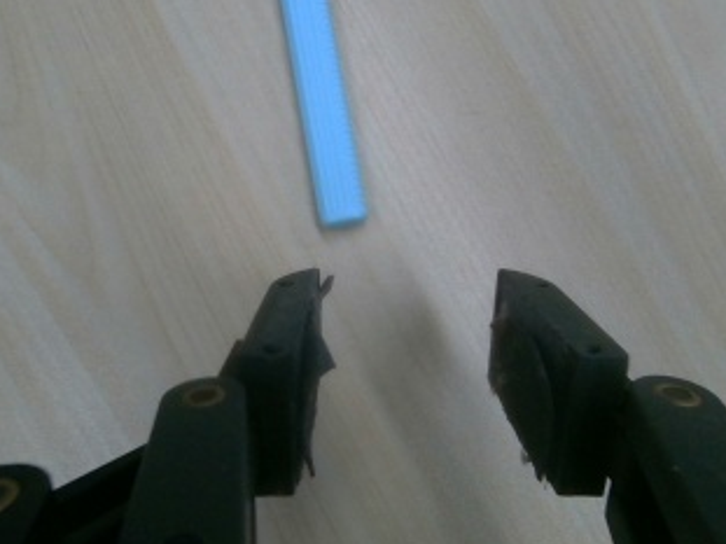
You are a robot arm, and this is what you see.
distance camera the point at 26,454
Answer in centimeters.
Depth: 12.9 centimeters.
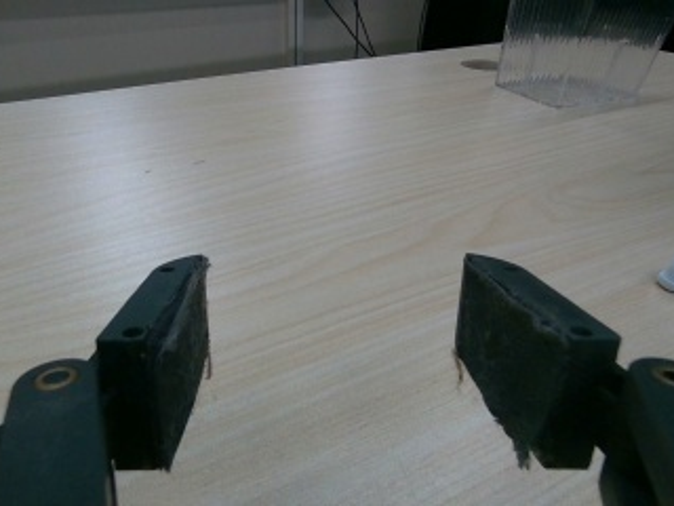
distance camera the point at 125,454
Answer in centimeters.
Depth: 6.9 centimeters.
